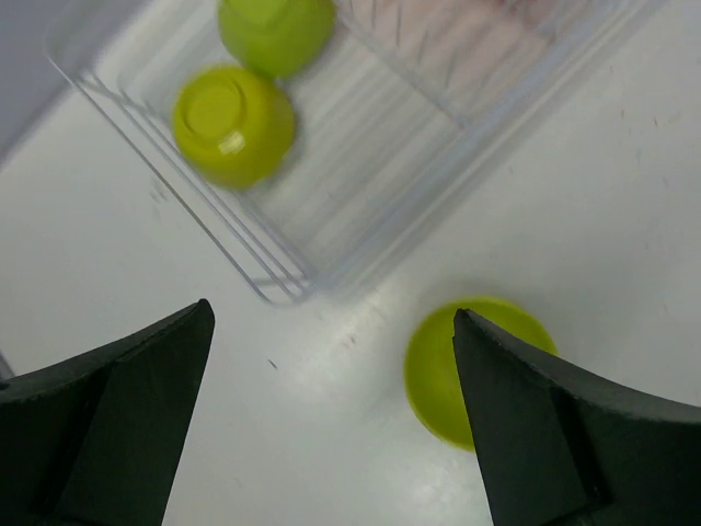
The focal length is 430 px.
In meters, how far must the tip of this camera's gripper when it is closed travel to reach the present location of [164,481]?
0.069

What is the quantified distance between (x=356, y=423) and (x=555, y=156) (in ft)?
0.963

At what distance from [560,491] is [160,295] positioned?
1.385 ft

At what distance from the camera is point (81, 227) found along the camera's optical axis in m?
0.457

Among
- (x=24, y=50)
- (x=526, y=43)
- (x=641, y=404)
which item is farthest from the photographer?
(x=24, y=50)

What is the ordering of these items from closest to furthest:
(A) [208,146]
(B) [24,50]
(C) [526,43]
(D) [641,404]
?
(D) [641,404]
(A) [208,146]
(C) [526,43]
(B) [24,50]

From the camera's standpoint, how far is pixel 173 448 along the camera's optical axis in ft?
0.390

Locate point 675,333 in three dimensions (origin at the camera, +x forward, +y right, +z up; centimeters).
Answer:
(34.1, 26.2, -5.5)

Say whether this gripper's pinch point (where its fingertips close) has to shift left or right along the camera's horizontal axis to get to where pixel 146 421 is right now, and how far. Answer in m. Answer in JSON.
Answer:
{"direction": "left", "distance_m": 0.043}

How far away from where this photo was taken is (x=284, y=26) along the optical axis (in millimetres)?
366

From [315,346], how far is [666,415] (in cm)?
34.5

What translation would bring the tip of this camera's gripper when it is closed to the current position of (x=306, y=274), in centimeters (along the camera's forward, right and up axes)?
(25.4, -3.4, 1.0)

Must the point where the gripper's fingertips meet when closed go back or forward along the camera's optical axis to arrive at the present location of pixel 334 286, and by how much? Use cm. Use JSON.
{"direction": "forward", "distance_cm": 24.8}

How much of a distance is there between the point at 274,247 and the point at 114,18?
12.24 inches

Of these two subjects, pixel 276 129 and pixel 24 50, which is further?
pixel 24 50

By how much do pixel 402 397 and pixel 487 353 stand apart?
0.278 meters

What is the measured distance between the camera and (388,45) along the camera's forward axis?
16.33 inches

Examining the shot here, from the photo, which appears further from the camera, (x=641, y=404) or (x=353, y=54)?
(x=353, y=54)

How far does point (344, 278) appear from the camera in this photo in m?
0.396

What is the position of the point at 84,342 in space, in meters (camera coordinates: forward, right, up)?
(0.440, -0.273, -0.079)

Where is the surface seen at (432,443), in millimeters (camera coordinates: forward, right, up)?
(365, 71, -152)

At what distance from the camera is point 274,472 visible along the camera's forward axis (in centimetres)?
38.8

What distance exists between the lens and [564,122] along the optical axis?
376mm

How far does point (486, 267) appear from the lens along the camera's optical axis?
14.72 inches

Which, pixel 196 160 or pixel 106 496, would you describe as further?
pixel 196 160

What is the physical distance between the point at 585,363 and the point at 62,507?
0.371m

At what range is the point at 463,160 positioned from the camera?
0.388 meters
